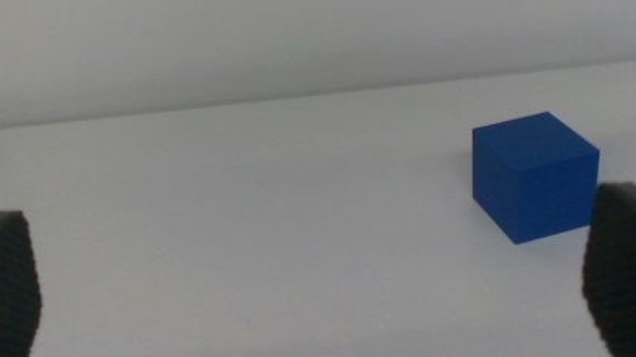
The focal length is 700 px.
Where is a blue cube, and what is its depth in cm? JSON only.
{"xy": [535, 162], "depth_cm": 38.9}
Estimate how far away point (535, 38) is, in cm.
64.2
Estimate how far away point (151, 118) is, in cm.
59.9
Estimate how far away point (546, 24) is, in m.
0.64
